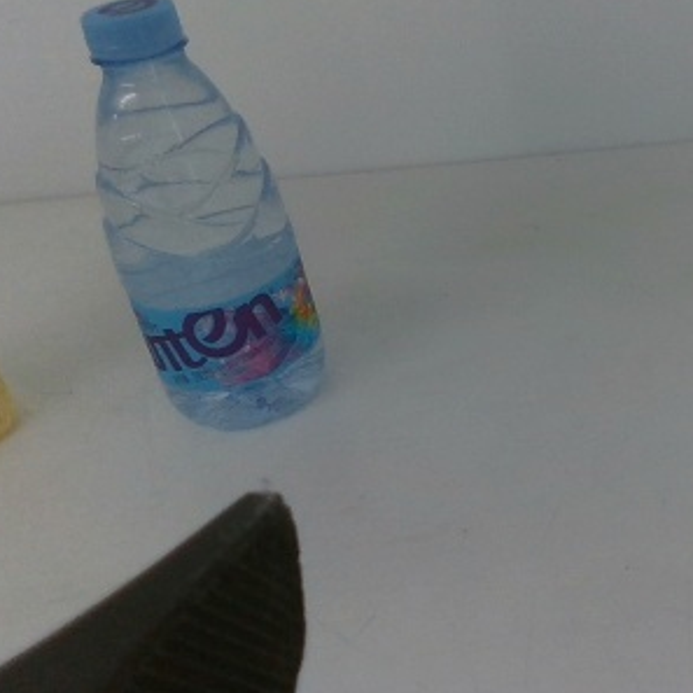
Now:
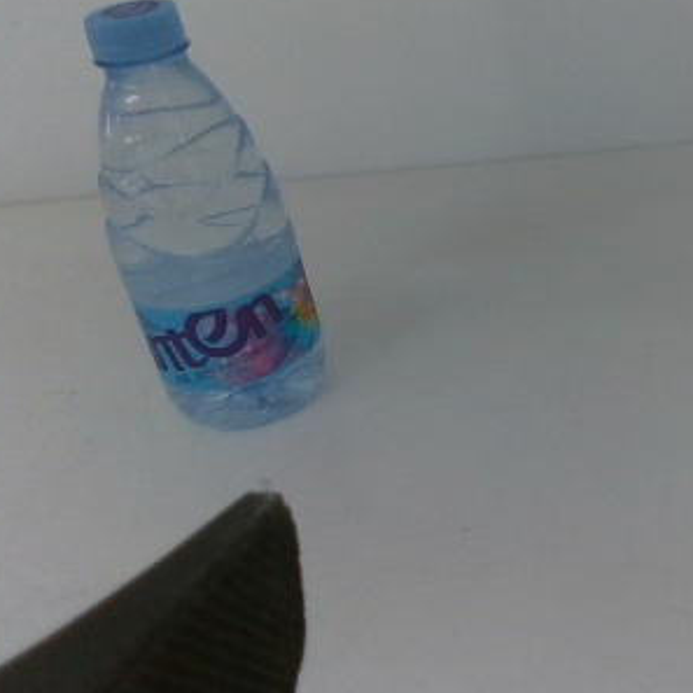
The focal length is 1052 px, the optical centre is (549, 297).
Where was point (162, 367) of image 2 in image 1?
[160, 367]
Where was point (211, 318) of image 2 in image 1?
[209, 318]
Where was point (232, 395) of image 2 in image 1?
[231, 395]
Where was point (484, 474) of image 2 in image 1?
[483, 474]
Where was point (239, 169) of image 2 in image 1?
[237, 167]
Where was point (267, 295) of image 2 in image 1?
[265, 295]
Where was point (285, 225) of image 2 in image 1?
[284, 224]
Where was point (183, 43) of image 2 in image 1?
[180, 40]
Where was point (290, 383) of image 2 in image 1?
[289, 384]
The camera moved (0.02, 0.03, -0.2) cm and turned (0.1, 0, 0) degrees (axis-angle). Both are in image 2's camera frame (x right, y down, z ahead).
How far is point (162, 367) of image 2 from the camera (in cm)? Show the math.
In image 1: (160, 367)
Lens distortion: small
With the camera's turn undone = (160, 367) rotated by (-0.1, 0, 0) degrees = (160, 369)
Shift in x = 160 - 162 = -2 px, too small to triangulate
Depth: about 41.6 cm
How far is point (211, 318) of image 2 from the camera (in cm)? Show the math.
In image 1: (209, 318)
Lens distortion: small
With the camera's turn undone = (209, 318) rotated by (-0.1, 0, 0) degrees = (209, 320)
Shift in x = 209 - 211 = -2 px, too small to triangulate
Depth: about 39.6 cm
